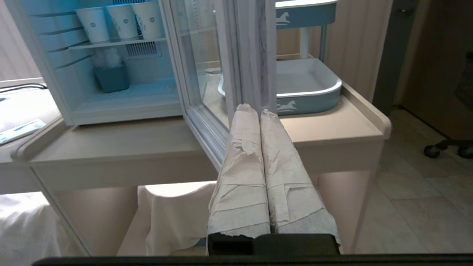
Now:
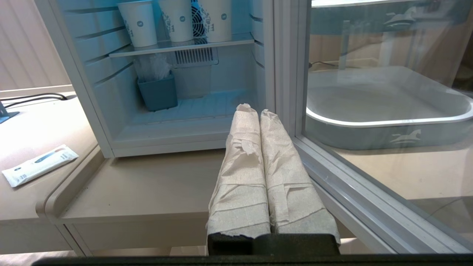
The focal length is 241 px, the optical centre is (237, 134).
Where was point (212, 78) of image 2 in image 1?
[158, 68]
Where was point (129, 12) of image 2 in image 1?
[84, 15]
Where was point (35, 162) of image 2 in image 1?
[14, 130]
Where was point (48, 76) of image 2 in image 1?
[32, 70]
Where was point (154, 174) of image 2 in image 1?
[101, 134]
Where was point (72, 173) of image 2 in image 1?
[40, 134]
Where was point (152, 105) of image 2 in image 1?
[107, 88]
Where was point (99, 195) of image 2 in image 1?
[59, 148]
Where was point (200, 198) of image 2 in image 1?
[127, 147]
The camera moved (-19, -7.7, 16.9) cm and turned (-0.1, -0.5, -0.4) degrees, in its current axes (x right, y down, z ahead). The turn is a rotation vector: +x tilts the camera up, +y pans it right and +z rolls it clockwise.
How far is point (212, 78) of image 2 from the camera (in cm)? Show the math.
In image 1: (158, 68)
Lens distortion: small
Corrected for the turn = (158, 68) rotated by (0.1, 0.5, 0.4) degrees = (161, 67)
Disparity in x = 161 − 212 = -51 px
Pixels from centre = 161 − 237 = -76 px
Depth = (focal length × move right − pixels from centre × move ahead) / disparity = (241 × (-19) − (-76) × 16.9) / (-51) = (-4579 − (-1284.4)) / (-51) = -3294.6 / (-51) = 64.6 cm
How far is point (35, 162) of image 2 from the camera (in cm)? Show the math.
In image 1: (14, 130)
Lens distortion: small
Corrected for the turn = (14, 130) rotated by (0.1, 0.5, 0.4) degrees = (18, 128)
Disparity in y = 128 − 162 = -34 px
Pixels from centre = 128 − 134 = -6 px
Depth = (focal length × move down − pixels from centre × move ahead) / disparity = (241 × (-7.7) − (-6) × 16.9) / (-34) = (-1855.7 − (-101.4)) / (-34) = -1754.3 / (-34) = 51.6 cm
